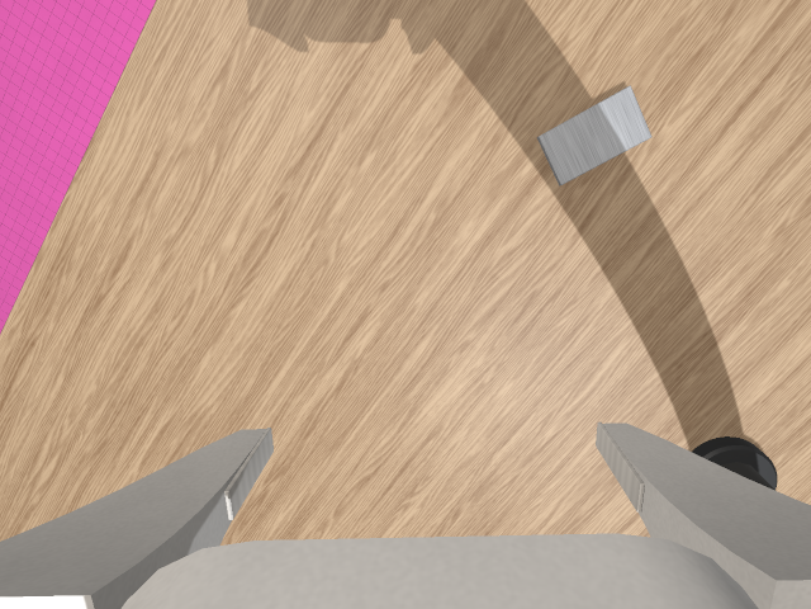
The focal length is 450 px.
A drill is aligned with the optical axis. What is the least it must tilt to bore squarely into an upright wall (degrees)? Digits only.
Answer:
74
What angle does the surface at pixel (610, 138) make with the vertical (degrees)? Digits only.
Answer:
90
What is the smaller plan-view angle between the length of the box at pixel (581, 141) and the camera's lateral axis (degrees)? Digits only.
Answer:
29
